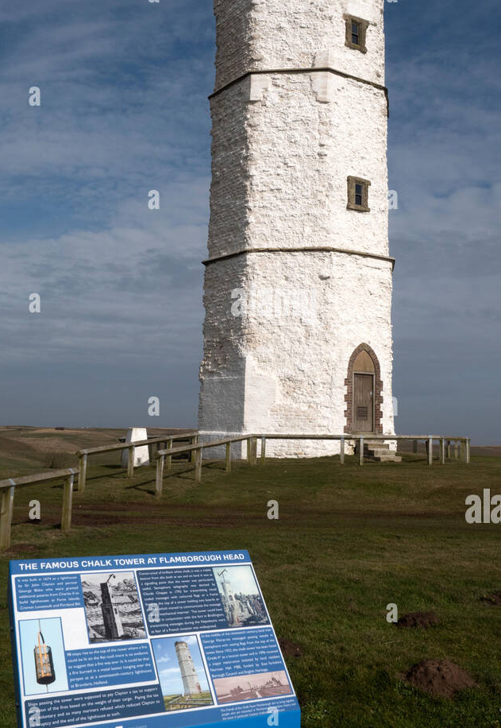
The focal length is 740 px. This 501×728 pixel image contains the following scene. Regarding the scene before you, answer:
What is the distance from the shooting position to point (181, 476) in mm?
20429

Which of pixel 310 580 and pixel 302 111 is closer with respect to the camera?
pixel 310 580

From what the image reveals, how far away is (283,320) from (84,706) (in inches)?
908

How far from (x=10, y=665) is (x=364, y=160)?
24.2 m

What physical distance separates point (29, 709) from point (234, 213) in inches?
991

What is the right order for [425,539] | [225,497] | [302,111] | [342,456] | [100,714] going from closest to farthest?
[100,714] < [425,539] < [225,497] < [342,456] < [302,111]

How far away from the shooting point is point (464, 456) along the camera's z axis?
25.0 m

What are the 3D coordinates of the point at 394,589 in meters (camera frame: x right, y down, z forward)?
(1.73, 2.69, 8.85)

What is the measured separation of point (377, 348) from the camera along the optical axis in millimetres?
27310

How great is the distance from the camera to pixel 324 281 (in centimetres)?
2599

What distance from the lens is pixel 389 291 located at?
1097 inches

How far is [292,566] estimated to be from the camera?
10000 millimetres

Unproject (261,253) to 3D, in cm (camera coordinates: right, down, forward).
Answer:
(41, -399, 2654)

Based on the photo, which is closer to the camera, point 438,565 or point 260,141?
point 438,565

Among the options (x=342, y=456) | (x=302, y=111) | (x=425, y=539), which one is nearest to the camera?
(x=425, y=539)

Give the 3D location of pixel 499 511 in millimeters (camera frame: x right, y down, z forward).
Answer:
(5349, 3164, 15764)

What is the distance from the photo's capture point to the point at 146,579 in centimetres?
407

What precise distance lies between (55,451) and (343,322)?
18.0 m

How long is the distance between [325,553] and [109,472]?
1277 centimetres

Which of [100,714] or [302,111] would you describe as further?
[302,111]

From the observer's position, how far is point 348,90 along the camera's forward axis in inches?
1074

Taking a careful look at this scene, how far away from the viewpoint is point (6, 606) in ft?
27.5

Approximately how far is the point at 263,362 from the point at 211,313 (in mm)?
3447
